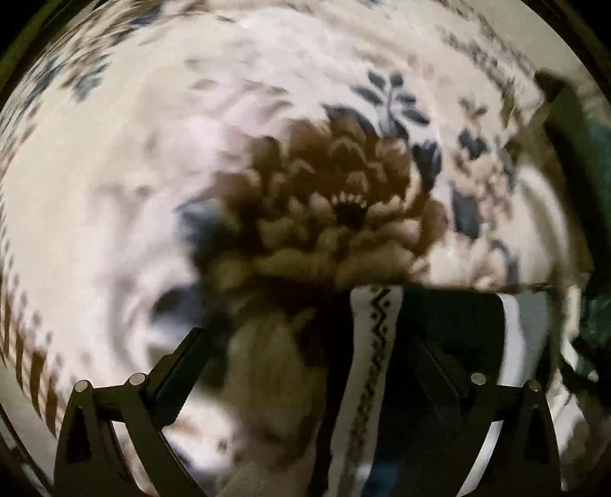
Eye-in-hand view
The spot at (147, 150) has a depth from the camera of 0.098 m.
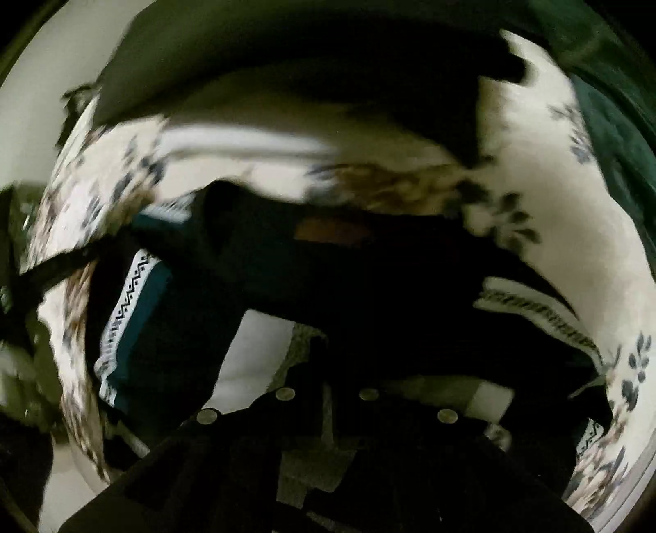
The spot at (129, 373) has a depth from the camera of 0.129 m.
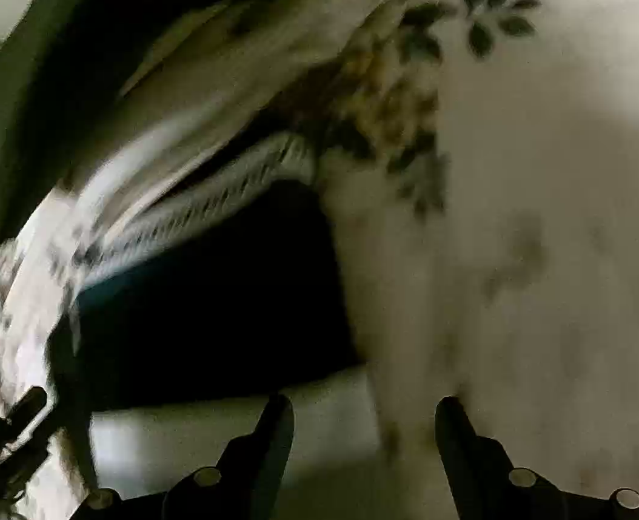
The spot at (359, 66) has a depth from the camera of 0.128 m.
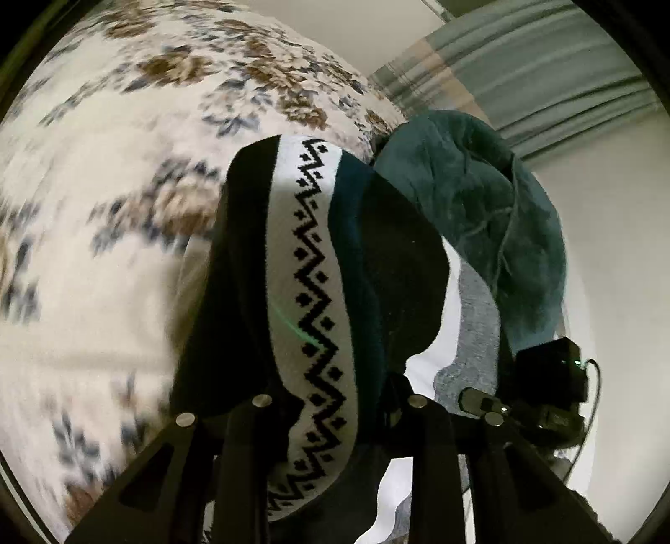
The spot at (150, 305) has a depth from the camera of 0.241 m.
